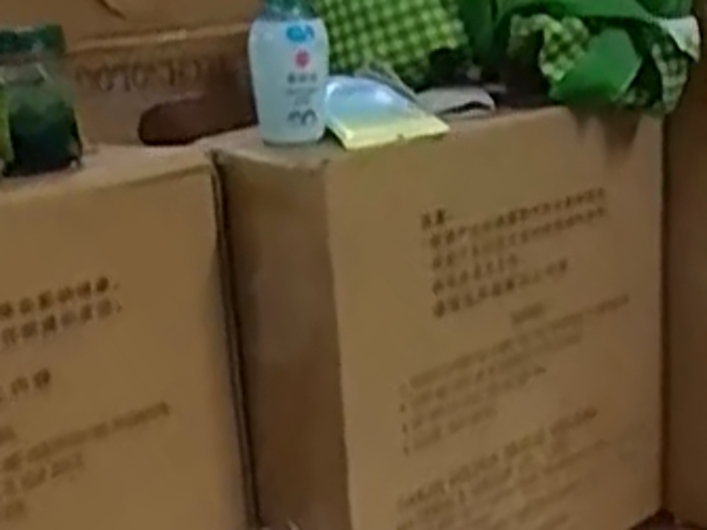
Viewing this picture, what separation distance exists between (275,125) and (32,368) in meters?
0.173

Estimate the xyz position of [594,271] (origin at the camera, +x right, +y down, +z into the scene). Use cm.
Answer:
(14.1, 0.4, 78.5)

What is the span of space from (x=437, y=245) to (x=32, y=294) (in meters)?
0.205

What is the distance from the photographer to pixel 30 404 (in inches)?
23.82

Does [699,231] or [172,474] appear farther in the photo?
[699,231]

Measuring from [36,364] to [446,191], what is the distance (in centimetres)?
22.0

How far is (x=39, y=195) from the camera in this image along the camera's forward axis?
23.78 inches

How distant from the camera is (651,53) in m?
0.734

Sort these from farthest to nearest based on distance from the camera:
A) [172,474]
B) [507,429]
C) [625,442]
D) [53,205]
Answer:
[625,442], [507,429], [172,474], [53,205]

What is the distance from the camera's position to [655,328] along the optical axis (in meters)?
0.828

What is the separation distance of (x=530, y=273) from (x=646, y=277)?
115 millimetres

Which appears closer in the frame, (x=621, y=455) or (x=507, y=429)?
(x=507, y=429)

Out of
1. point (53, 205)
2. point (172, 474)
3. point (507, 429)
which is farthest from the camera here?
point (507, 429)

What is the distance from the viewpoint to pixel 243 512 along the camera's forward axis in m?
0.697

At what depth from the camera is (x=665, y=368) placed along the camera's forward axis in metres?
0.837

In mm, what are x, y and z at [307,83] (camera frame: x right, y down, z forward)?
(-23, -92, 672)

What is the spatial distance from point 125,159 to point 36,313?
0.102m

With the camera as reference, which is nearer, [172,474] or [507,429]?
[172,474]

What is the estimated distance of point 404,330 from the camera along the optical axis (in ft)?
2.192

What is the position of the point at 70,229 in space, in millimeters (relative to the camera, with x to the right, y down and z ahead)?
(-128, -16, 606)

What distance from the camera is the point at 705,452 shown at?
0.848 m

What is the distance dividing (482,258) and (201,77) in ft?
0.941

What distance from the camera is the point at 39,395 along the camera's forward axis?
23.94 inches
